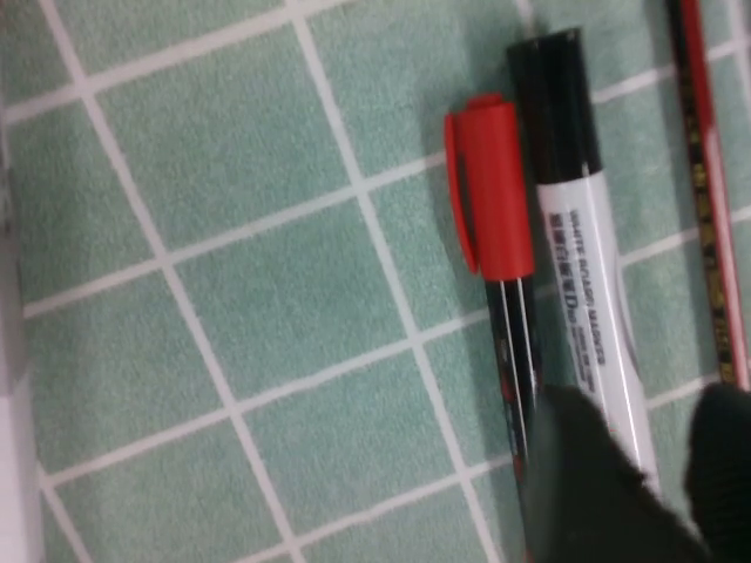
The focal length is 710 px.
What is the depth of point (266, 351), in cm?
16.8
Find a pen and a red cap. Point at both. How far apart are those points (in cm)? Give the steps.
Pen: at (689, 79), depth ~ 16.1 cm
Red cap: at (481, 135), depth ~ 15.3 cm
Difference in the image plane ~ 5.0 cm
Depth difference = 16.1 - 15.3 = 0.8 cm
Straight-line distance = sqrt(difference in the image plane**2 + depth difference**2) = sqrt(5.0**2 + 0.8**2) = 5.1 cm
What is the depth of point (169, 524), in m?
0.174
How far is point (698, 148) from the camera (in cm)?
16.5
